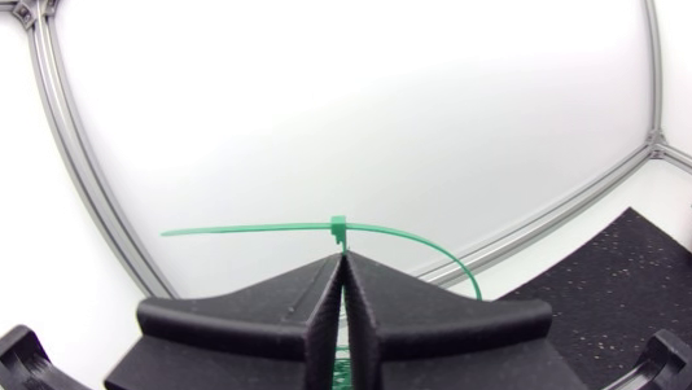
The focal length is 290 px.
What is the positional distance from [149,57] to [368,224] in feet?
1.383

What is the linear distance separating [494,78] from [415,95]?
5.74 inches

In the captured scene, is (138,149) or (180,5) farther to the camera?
(138,149)

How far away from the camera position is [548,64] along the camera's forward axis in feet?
1.328

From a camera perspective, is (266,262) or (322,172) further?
(266,262)

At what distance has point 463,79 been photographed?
39.7cm

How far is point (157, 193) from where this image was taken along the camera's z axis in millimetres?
390

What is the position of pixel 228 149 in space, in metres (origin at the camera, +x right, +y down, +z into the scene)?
(-0.164, -0.062, 0.384)

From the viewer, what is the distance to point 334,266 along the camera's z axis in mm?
86

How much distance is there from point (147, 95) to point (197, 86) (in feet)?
0.269

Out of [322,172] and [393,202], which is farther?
[393,202]

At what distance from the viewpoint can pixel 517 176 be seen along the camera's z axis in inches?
19.34

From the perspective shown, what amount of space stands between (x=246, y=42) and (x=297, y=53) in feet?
0.228

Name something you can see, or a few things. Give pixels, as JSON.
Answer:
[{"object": "already looped green cable tie", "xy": [338, 226]}]

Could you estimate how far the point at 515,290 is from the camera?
1.402 ft

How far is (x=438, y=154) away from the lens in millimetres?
443

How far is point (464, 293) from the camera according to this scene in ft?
1.590

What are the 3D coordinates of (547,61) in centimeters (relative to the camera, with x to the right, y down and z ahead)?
(36.8, -23.7, 40.2)
